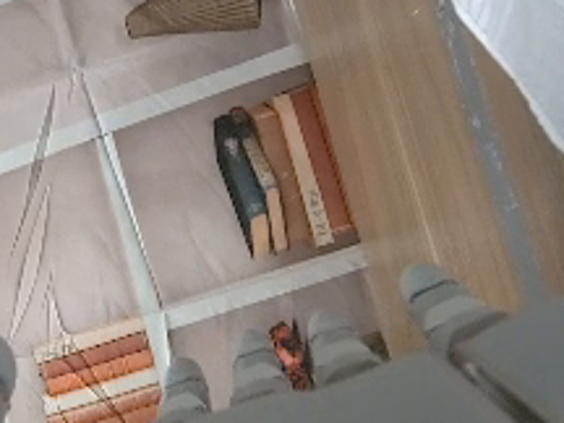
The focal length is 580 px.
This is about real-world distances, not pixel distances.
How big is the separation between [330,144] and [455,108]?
231mm

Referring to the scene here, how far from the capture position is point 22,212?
0.486 metres

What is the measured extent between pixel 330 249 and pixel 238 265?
76 millimetres

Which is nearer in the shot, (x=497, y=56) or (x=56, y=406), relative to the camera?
(x=497, y=56)

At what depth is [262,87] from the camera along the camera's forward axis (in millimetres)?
516

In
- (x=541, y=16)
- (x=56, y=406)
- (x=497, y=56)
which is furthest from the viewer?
(x=56, y=406)

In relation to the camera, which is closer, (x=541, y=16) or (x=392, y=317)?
(x=541, y=16)

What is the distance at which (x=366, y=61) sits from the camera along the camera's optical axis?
392 mm

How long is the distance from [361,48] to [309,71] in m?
0.133

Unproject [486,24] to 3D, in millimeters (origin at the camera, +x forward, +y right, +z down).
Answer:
(244, 71, -62)

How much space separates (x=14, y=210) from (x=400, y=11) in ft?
1.148

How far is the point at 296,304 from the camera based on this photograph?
50.0 centimetres

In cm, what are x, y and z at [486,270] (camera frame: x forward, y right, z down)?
(29.4, 8.9, 2.6)

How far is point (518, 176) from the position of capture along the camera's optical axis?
9.68 inches

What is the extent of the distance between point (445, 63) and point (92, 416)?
0.369m

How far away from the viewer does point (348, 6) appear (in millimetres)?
397

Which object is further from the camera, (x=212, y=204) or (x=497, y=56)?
(x=212, y=204)

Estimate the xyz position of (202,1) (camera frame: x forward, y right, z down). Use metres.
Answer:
(0.520, -0.075, -0.168)

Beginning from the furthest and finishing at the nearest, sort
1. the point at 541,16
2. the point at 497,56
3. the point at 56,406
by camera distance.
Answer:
1. the point at 56,406
2. the point at 497,56
3. the point at 541,16

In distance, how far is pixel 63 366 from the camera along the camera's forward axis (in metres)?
0.472

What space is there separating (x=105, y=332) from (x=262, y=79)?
243 millimetres

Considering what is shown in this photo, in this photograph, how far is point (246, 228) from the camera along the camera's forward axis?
1.637 feet

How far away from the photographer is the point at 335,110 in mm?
482
